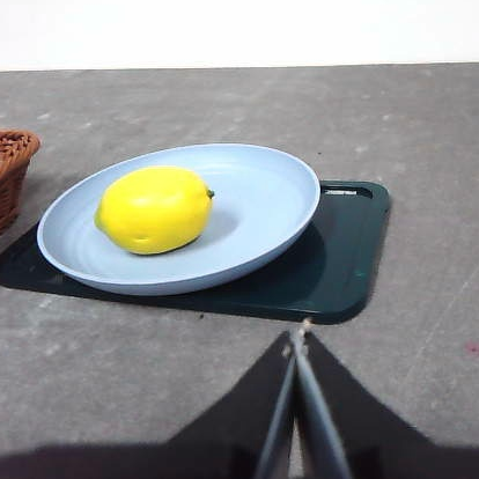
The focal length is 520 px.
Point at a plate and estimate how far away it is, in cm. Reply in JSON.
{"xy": [267, 190], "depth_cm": 41.6}
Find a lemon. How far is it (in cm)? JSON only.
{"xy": [154, 209], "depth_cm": 33.7}
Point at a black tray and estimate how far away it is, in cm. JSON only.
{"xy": [322, 279], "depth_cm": 33.5}
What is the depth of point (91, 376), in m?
0.289
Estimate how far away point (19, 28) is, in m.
0.823
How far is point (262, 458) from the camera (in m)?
0.079
